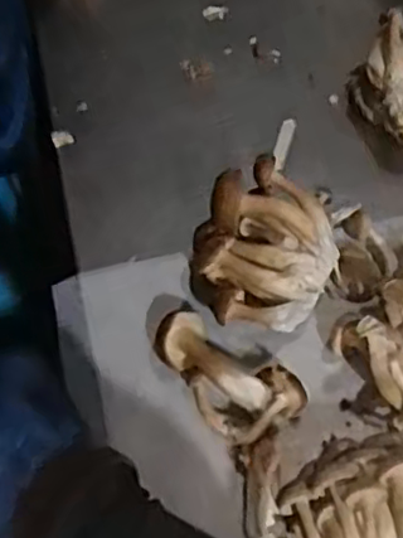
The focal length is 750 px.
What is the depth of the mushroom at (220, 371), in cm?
46.8
